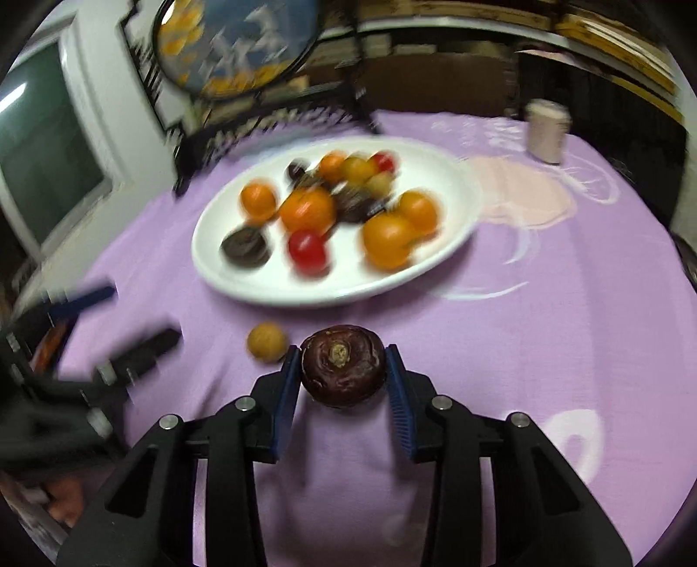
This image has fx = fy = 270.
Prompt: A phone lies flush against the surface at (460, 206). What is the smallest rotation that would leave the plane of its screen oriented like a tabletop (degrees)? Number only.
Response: 48

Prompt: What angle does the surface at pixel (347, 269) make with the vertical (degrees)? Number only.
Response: 87

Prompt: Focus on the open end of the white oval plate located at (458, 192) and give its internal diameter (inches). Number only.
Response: 10

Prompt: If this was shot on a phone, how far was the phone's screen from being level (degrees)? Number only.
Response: 42

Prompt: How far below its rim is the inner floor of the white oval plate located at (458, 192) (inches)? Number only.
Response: 1

